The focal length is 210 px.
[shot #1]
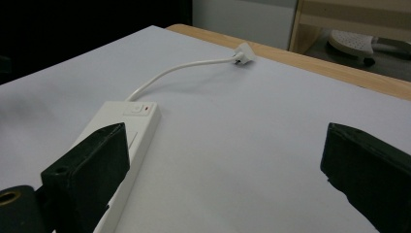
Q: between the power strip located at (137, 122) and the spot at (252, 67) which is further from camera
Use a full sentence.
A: When the power strip located at (137, 122) and the spot at (252, 67) are compared by camera distance, the farther is the spot at (252, 67).
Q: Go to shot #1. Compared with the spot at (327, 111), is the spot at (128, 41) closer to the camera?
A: No
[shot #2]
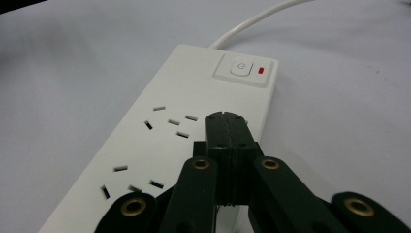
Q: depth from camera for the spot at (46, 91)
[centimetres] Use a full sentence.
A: The z-distance from the camera to the spot at (46, 91) is 19.4 cm.
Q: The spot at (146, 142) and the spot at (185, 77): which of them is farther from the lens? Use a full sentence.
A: Between the spot at (146, 142) and the spot at (185, 77), the greater distance from the camera belongs to the spot at (185, 77).
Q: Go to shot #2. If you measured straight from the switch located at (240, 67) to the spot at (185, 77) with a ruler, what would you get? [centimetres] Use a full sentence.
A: As the crow flies, the switch located at (240, 67) to the spot at (185, 77) is 4.0 cm.
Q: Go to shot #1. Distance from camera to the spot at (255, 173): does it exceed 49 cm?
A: No
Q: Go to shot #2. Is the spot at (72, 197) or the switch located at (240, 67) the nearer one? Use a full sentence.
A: In the depth comparison of the spot at (72, 197) and the switch located at (240, 67), the closer one is the spot at (72, 197).
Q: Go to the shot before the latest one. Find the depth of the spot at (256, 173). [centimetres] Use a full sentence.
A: Looking through the camera, the spot at (256, 173) is about 23.9 cm away.
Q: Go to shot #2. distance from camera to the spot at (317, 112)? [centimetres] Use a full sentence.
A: The spot at (317, 112) is at a depth of 15.2 cm.
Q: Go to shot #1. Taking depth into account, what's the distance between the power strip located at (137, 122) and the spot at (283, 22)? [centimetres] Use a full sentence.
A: distance from the power strip located at (137, 122) to the spot at (283, 22) is roughly 135.9 cm
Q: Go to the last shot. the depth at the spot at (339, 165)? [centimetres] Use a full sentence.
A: Along the camera's viewing axis, the spot at (339, 165) is 12.7 cm out.
